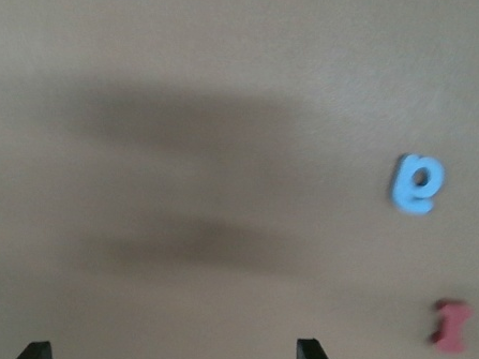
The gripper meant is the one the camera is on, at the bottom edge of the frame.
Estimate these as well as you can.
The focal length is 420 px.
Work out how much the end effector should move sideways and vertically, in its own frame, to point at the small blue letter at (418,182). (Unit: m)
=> Move the gripper 0.142m right and 0.057m up.
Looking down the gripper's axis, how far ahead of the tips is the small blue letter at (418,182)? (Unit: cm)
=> Around 9.2cm forward.
